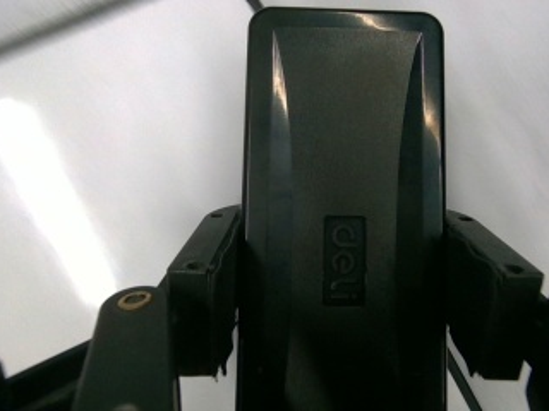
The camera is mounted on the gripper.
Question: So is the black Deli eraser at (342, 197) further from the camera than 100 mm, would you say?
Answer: no

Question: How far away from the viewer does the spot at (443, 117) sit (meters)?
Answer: It's roughly 0.078 m from the lens.

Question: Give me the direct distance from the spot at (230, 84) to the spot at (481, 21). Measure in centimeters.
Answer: It's about 9.4 cm.

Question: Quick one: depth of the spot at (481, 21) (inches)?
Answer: That's 5.1 in.

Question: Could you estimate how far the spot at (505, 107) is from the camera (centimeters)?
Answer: The spot at (505, 107) sits about 12.8 cm away.

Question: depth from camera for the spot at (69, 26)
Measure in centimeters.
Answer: The depth is 11.7 cm.

